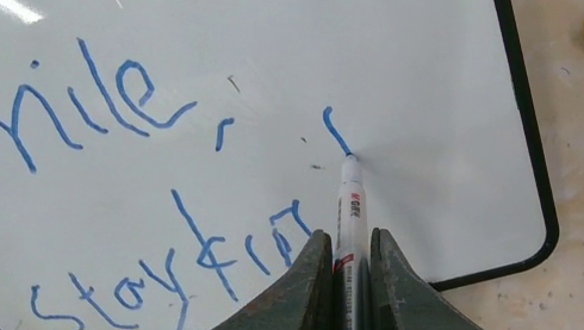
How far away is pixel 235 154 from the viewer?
23.4 cm

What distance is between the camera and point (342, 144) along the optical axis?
225mm

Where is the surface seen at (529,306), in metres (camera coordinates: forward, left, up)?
(0.249, -0.122, -0.073)

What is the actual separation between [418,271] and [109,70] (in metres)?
0.166

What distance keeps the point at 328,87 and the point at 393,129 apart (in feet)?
0.110

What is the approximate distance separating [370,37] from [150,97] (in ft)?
0.310

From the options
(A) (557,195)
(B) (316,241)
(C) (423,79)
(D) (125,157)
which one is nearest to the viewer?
(B) (316,241)

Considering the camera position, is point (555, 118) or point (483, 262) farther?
point (555, 118)

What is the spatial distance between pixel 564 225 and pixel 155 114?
0.211 meters

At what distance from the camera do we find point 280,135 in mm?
227

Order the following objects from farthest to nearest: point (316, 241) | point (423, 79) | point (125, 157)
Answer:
point (125, 157), point (423, 79), point (316, 241)

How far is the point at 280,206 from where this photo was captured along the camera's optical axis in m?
0.244

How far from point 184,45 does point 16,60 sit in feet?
0.225

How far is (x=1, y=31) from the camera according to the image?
0.719ft

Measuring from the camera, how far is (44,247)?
0.890 ft

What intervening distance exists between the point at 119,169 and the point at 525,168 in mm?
182

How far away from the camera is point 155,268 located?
0.269 m

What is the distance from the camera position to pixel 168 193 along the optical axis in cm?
24.7

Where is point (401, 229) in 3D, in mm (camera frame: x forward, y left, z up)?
(242, -52, -31)

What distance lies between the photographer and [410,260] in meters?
0.248

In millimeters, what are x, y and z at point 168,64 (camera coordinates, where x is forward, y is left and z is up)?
(217, 49, 40)

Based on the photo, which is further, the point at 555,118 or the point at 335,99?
the point at 555,118

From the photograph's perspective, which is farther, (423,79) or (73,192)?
(73,192)
